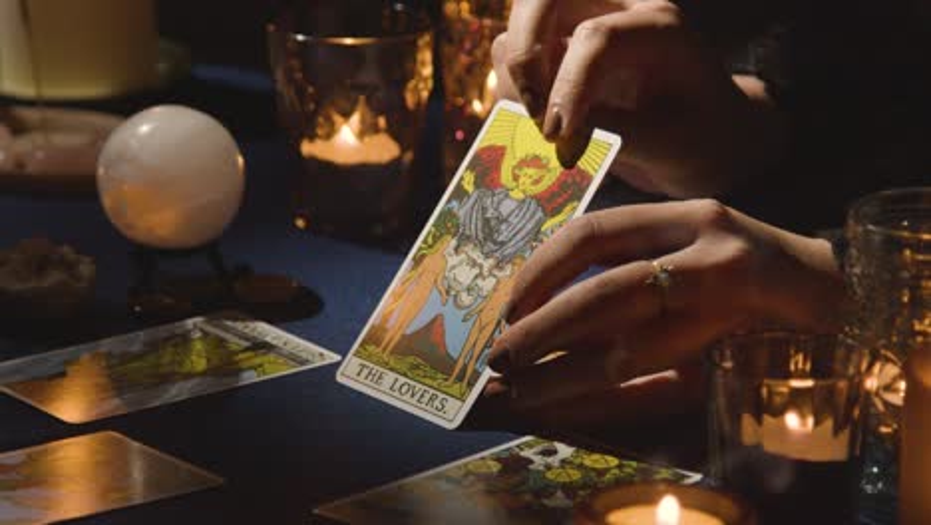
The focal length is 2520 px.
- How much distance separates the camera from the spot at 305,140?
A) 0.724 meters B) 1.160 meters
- B
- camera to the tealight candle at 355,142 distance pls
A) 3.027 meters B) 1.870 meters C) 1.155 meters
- C
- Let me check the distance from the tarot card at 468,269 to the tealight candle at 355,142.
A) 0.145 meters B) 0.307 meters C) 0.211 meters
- C
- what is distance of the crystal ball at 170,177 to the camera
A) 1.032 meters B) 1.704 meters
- A
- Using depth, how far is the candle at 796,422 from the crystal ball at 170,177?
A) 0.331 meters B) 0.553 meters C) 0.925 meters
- A
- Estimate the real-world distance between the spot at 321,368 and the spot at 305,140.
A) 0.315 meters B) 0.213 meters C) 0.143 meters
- B
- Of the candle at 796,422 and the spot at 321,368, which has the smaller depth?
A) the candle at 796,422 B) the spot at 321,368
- A
